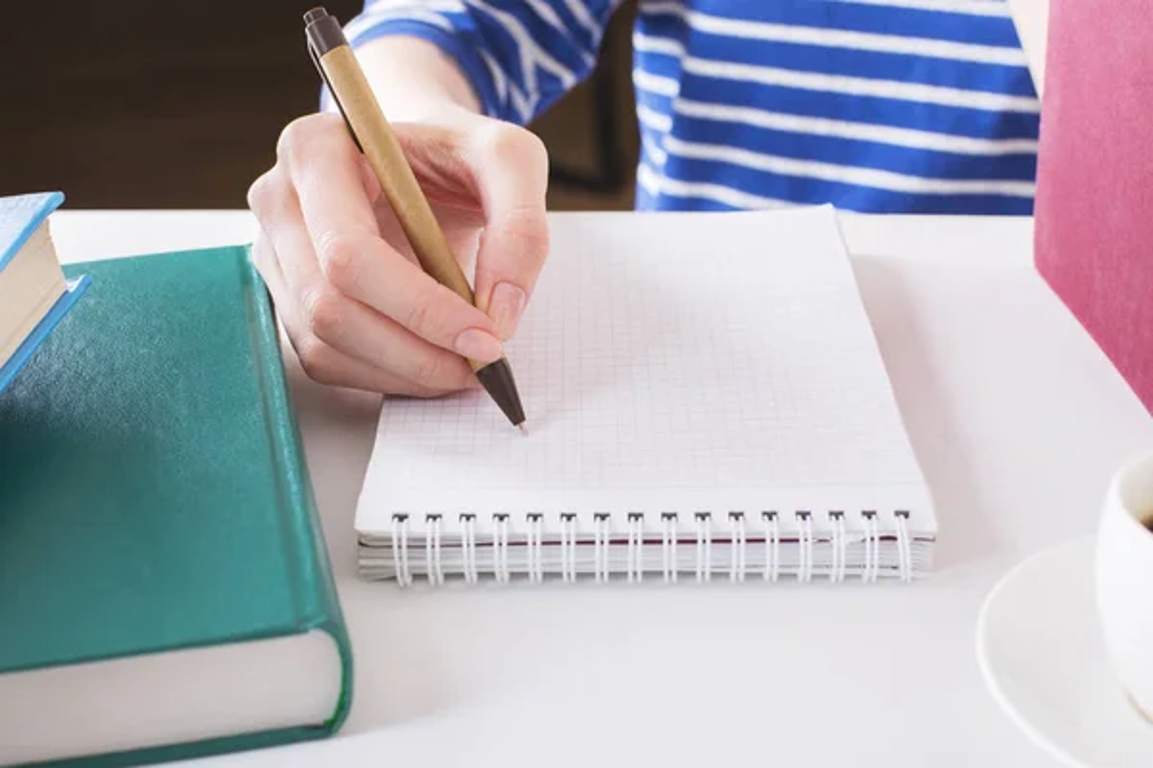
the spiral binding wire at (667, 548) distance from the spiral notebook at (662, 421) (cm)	4.9
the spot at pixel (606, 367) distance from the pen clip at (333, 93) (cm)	11.2
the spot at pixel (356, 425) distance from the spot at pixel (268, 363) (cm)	3.2
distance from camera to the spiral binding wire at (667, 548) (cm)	55.1
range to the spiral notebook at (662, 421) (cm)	58.9
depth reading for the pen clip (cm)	62.3
